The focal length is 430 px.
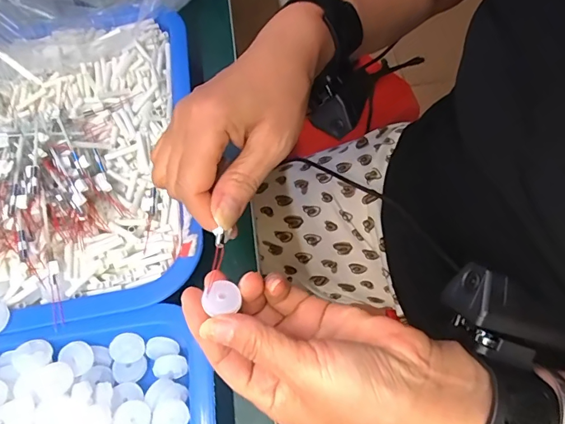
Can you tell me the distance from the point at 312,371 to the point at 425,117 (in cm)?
39.6

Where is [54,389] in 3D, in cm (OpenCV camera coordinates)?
(-13.7, 10.7, 26.2)

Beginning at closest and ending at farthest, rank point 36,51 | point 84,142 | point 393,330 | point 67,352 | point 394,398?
point 394,398 → point 393,330 → point 67,352 → point 84,142 → point 36,51

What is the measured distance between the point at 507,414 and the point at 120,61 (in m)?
0.381

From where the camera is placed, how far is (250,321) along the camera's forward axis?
0.726 ft

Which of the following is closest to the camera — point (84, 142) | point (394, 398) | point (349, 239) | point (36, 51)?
point (394, 398)

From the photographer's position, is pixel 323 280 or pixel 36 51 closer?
pixel 36 51

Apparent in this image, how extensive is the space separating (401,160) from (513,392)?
1.027ft

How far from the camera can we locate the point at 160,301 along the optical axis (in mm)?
281

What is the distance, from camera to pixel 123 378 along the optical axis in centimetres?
28.1

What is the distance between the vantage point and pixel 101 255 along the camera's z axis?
0.990ft

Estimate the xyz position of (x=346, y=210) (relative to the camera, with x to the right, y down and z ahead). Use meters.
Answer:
(0.073, -0.002, 0.484)

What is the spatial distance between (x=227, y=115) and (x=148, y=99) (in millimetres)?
156

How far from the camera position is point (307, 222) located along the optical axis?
49.3 cm

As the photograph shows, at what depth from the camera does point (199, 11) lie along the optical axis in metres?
0.454

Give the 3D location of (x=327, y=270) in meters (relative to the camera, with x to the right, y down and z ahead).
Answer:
(0.053, 0.069, 0.505)

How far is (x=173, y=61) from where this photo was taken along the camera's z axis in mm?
388

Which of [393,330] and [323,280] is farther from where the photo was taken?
[323,280]

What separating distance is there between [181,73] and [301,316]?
0.807ft

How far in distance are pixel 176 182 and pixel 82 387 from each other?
0.139 meters

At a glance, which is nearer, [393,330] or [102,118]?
[393,330]

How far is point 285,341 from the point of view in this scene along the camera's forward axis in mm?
213

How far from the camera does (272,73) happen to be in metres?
0.255
